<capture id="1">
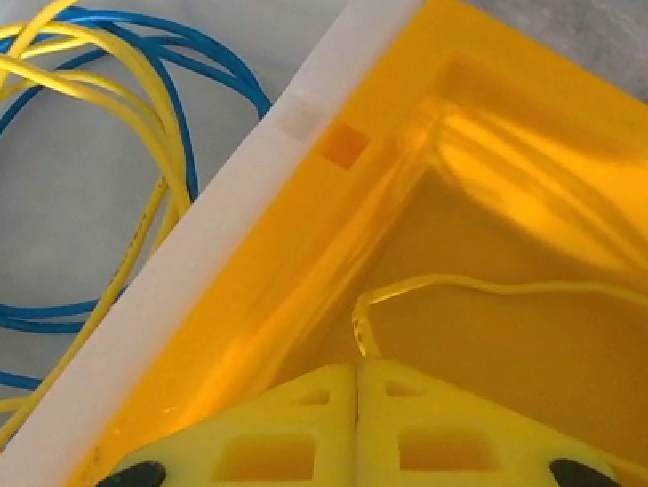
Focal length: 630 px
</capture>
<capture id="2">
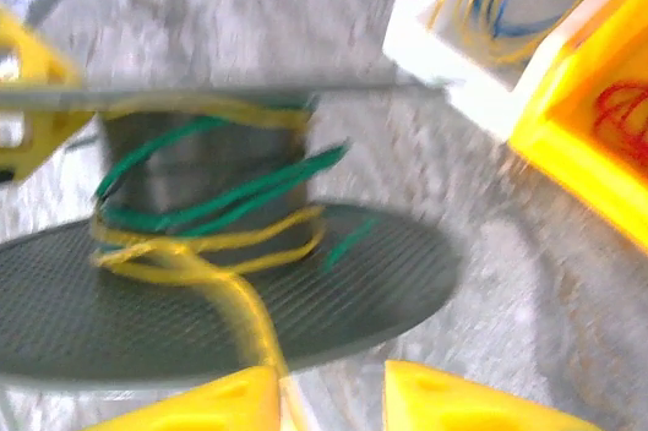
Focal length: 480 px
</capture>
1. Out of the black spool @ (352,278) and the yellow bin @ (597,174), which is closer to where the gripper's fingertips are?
black spool
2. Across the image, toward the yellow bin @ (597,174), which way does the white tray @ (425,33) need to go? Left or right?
right
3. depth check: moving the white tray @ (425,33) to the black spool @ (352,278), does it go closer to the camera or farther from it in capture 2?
closer
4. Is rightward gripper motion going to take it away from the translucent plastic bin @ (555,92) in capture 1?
no
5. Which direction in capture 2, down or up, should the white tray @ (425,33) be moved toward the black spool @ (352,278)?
down
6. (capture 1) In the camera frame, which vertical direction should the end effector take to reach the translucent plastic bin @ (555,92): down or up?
up
